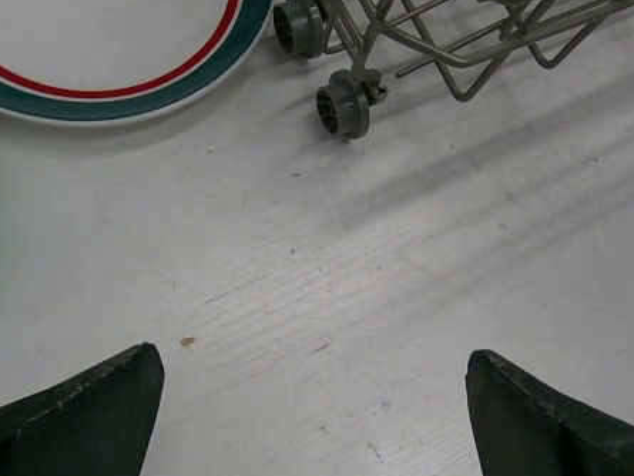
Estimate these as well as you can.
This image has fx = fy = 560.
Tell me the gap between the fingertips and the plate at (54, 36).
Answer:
roughly 248 millimeters
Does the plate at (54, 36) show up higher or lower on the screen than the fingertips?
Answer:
higher
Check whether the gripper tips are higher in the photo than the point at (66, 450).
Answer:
yes
